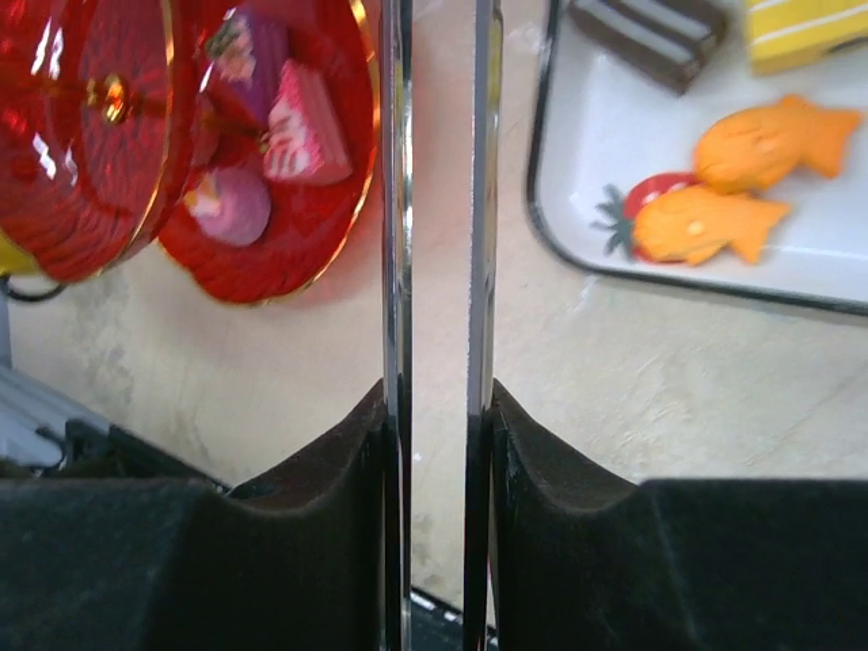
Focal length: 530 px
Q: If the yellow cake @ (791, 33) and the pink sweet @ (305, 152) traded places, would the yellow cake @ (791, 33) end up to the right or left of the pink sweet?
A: left
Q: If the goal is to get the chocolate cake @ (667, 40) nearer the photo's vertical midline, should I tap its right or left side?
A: right
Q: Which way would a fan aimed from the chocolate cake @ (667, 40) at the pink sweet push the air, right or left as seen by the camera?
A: left
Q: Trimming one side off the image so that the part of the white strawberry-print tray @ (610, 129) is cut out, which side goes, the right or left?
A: right
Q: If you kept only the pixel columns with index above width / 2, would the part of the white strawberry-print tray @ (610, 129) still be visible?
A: yes
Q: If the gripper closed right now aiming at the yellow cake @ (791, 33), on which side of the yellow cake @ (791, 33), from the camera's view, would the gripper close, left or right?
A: left
